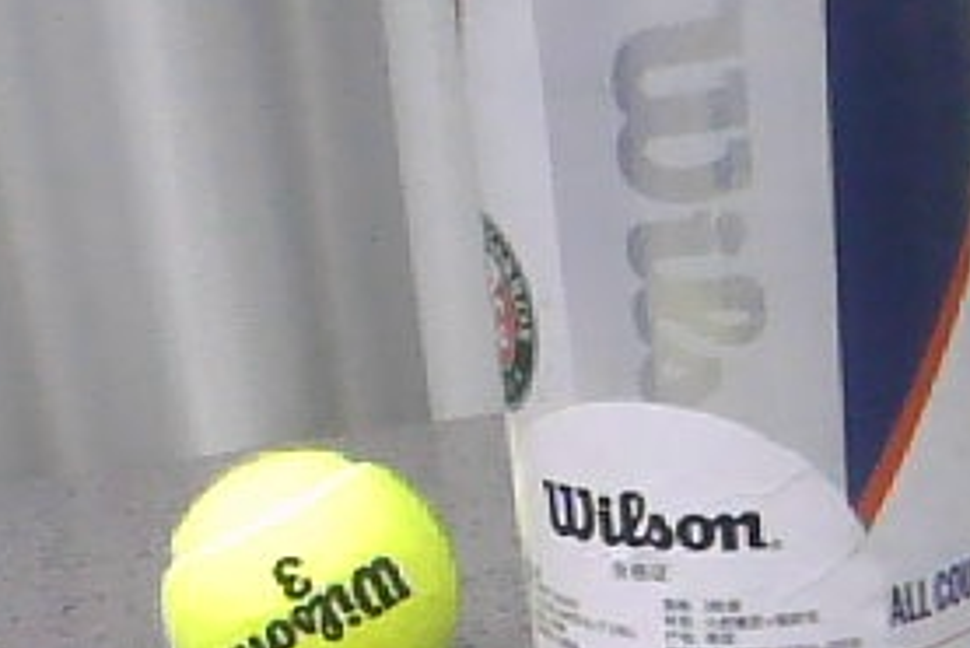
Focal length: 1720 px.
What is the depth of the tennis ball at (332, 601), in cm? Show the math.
Actual size ≈ 6.5 cm
Edges: (170, 564), (453, 630)
Size in pixels = √((453 − 170)² + (630 − 564)²) = 291 px
Depth = focal length × actual size / size in pixels = 1720 × 6.5 / 291 = 38.4 cm
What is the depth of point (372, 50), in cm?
63.2
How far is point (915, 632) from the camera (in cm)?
25.0
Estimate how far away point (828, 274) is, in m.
0.231
